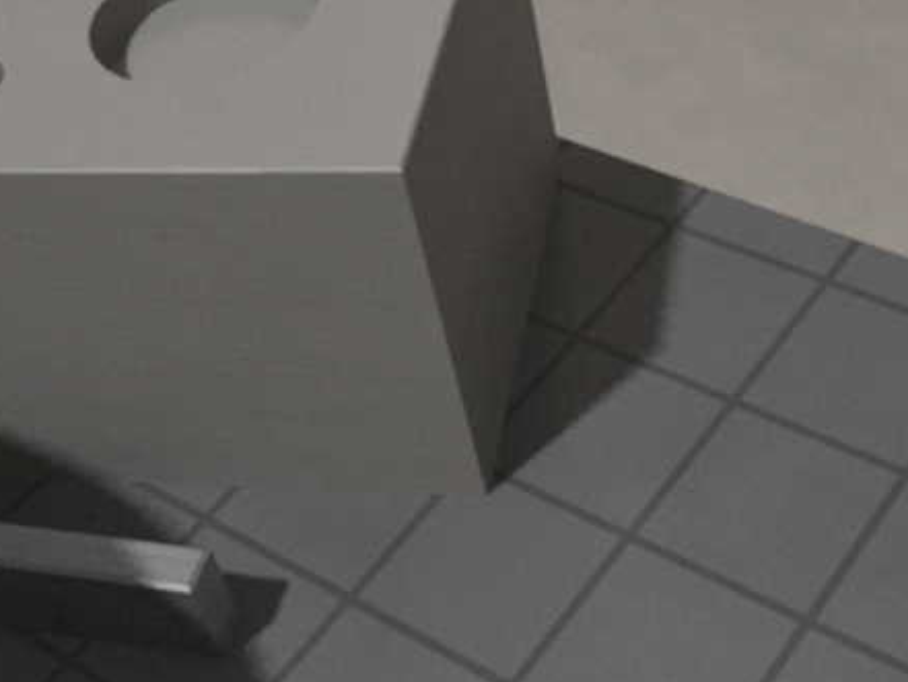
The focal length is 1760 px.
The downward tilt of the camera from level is 45 deg.
